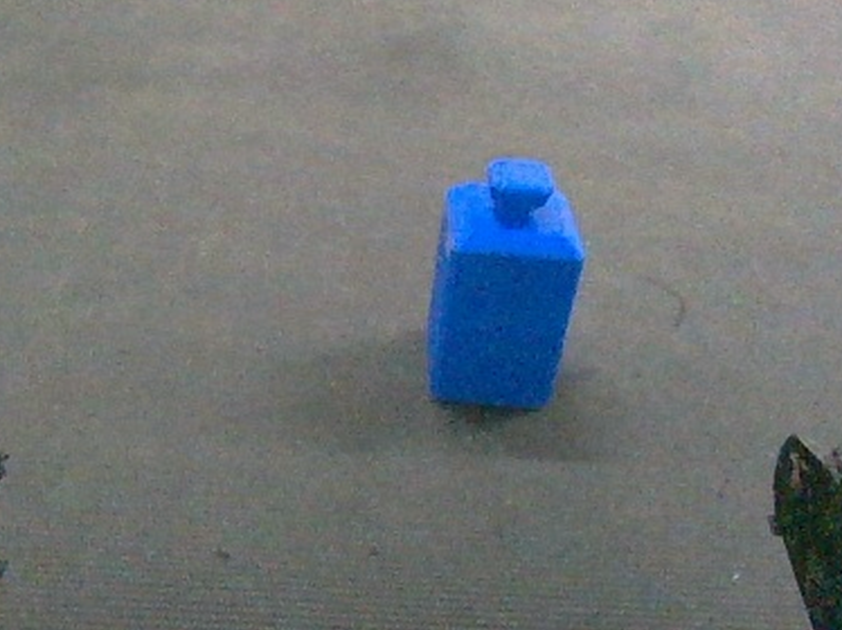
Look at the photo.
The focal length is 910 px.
Q1. Does a 0.02 meters opening suffice to grasp the blue block across its width? (Y/N)
A1. N

Q2. I'd like the real length of the blue block, please. Tell me briefly.
A2. Looks like 0.093 meters.

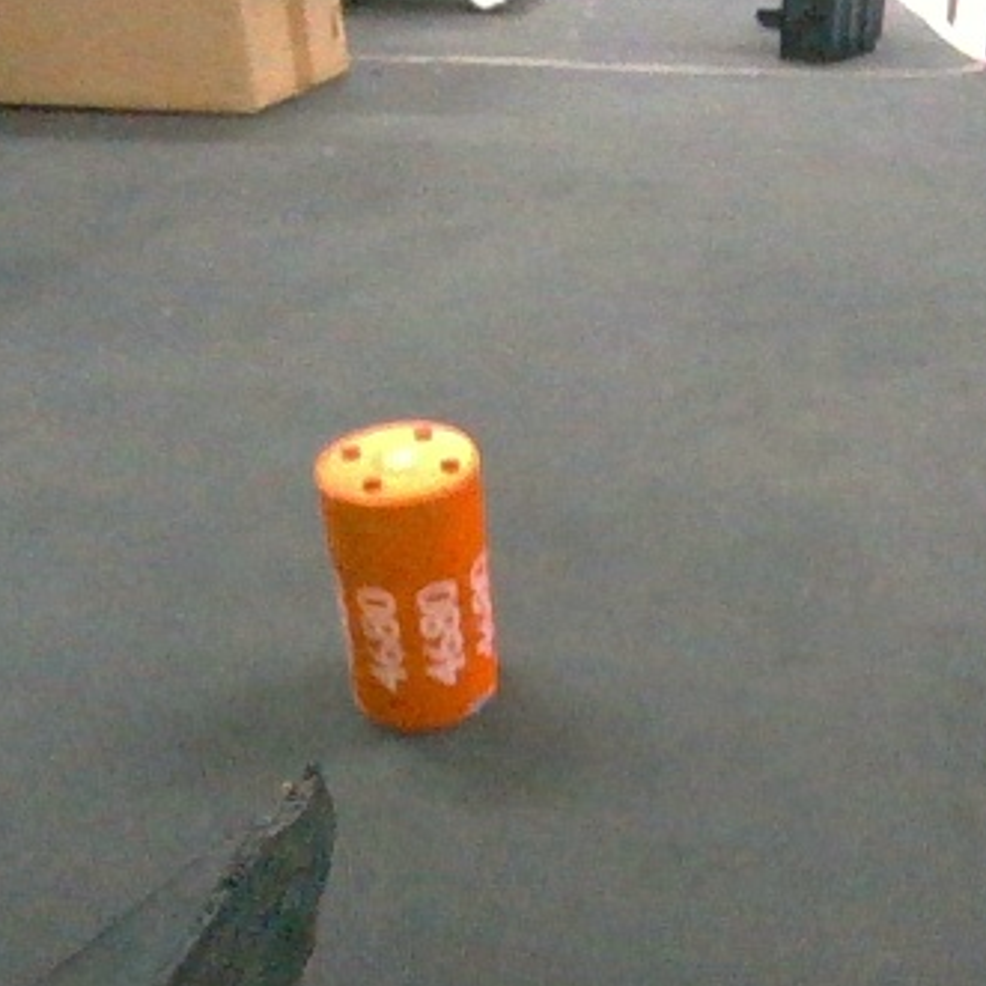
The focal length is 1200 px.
Q3. I'd like the real length of the orange cap, please. Tell me briefly.
A3. Looks like 0.093 meters.

